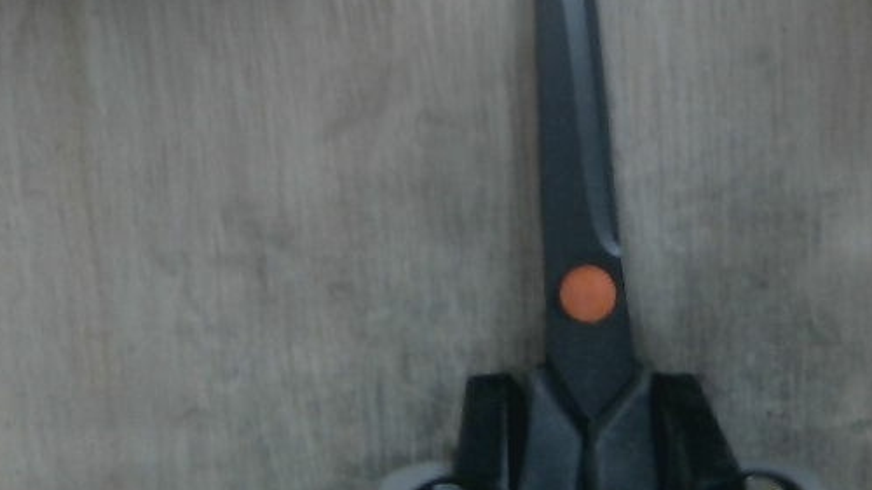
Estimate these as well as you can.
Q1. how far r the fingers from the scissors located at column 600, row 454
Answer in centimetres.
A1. 1.9

